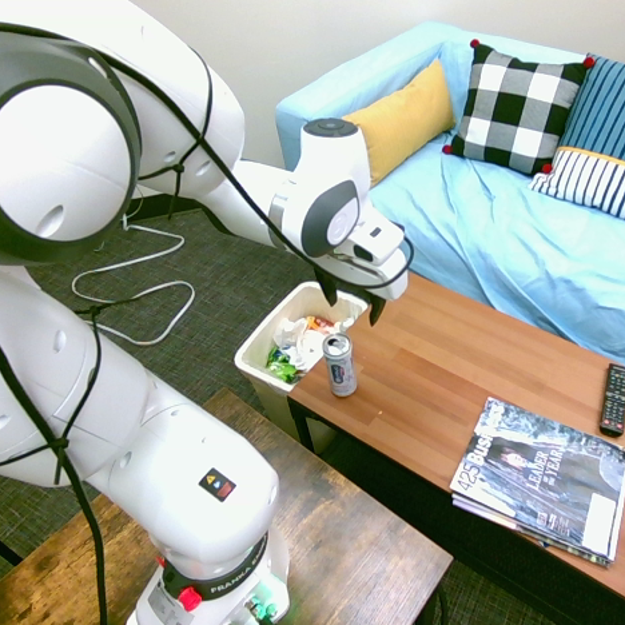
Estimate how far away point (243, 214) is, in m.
0.638
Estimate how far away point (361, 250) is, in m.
0.734
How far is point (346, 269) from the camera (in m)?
0.811
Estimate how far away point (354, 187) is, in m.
0.650
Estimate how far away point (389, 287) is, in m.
0.774
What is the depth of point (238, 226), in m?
0.653
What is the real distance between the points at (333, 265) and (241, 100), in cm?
42.3
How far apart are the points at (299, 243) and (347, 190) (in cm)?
8.7
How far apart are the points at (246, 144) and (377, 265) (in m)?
0.342
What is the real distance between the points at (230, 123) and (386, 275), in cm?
38.5
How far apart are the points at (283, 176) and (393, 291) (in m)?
0.235
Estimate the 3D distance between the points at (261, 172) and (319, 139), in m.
0.082
